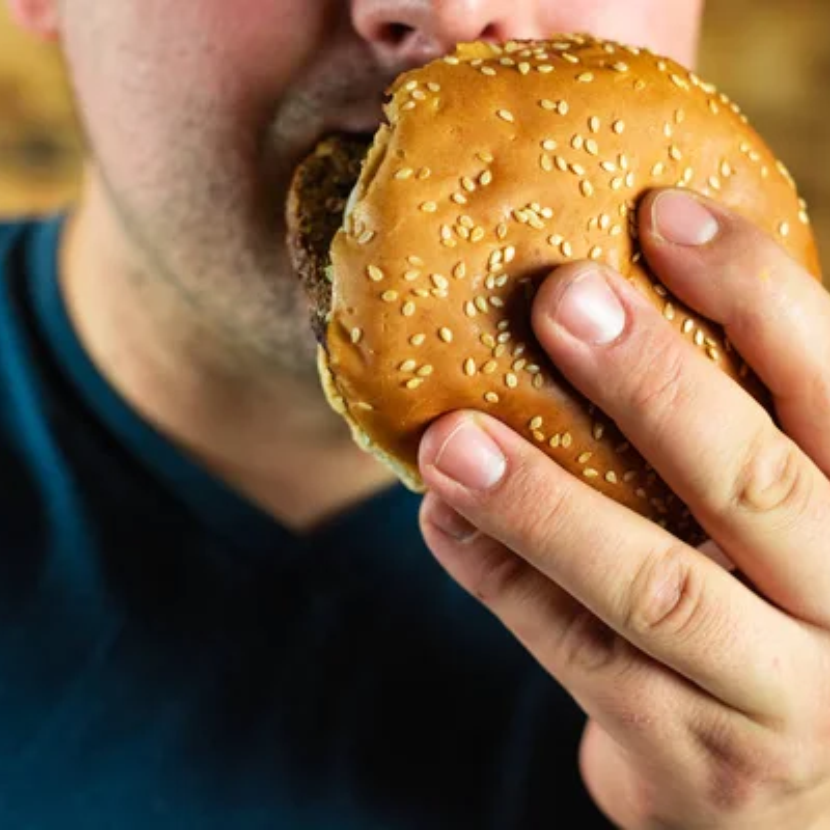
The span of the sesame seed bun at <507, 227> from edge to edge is 108 millimeters.
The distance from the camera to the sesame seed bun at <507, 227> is 423 millimeters.
